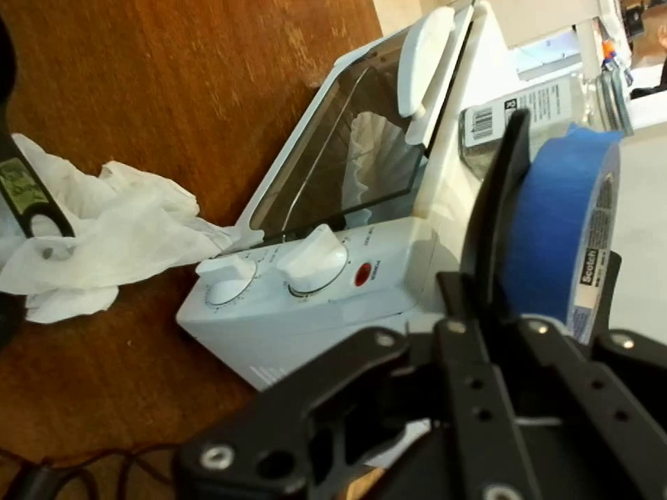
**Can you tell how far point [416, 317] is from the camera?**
around 26.3 centimetres

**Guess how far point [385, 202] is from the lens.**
around 29.8 centimetres

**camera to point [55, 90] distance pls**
around 33.7 centimetres

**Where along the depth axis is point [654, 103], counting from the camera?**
around 158.1 centimetres

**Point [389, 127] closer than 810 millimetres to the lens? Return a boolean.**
true

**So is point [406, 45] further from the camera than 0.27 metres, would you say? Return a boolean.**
true

